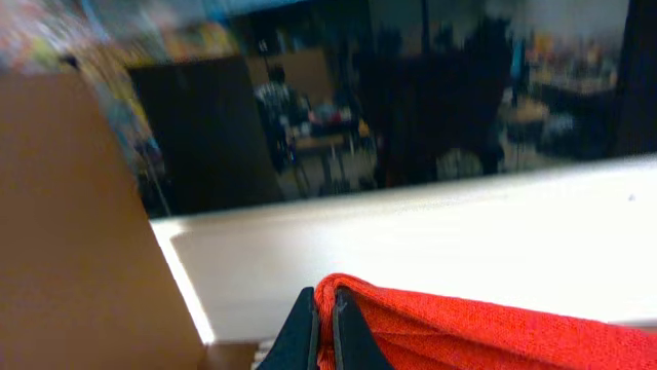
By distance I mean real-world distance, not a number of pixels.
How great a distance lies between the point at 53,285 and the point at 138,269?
18.9 cm

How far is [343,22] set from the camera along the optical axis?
68.0cm

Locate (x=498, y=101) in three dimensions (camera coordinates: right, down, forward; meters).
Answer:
(0.356, -0.179, 0.701)

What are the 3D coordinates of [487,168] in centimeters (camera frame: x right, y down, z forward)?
(35.9, -4.1, 75.9)

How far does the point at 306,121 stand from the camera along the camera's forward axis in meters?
0.771

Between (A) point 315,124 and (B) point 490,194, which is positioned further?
(A) point 315,124

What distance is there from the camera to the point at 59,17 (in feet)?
2.471

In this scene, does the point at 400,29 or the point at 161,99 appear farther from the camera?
the point at 161,99

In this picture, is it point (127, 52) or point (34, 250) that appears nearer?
point (34, 250)

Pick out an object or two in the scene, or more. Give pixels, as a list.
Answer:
- T-shirt [482, 329]

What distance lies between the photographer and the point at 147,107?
0.807 m

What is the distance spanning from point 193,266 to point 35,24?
0.675 metres

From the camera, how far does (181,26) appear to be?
72.6cm

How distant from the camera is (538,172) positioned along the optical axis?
2.357 ft

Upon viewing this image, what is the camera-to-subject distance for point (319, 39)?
0.699 metres

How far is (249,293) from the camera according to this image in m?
0.877

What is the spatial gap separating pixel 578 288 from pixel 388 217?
478 millimetres

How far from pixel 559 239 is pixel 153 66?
99.4cm
